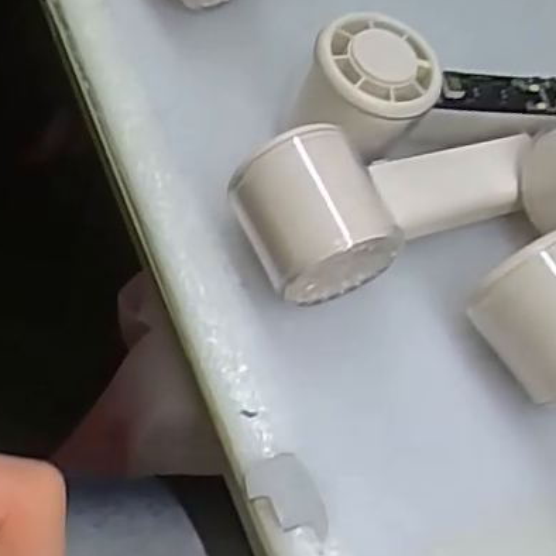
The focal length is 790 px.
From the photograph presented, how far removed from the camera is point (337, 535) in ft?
1.01

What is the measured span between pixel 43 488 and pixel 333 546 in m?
0.18

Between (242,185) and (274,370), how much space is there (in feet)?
0.26

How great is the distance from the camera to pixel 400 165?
1.173ft

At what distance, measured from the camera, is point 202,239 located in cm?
35.5

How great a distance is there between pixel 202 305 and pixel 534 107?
187 mm

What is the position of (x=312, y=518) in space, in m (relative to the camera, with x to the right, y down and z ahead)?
(0.012, 0.092, 0.309)

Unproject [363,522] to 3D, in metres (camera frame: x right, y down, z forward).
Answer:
(0.031, 0.092, 0.308)

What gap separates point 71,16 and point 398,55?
17.8 centimetres

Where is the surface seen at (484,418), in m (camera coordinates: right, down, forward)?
(0.082, 0.056, 0.334)

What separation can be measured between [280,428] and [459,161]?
0.15m

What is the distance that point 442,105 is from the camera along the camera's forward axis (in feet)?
1.21

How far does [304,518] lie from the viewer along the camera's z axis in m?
0.31

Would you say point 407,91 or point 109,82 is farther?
point 109,82

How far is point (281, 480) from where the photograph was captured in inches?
12.32

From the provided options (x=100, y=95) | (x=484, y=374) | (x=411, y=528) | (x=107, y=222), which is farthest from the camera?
(x=107, y=222)

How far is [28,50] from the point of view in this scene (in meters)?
1.01

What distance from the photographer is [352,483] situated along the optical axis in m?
0.31

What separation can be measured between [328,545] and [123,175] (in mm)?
185

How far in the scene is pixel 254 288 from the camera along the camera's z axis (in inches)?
13.71

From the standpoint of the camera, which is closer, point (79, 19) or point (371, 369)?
point (371, 369)

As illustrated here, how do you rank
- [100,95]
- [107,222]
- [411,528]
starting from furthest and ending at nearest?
[107,222] > [100,95] > [411,528]

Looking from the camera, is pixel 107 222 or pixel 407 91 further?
pixel 107 222
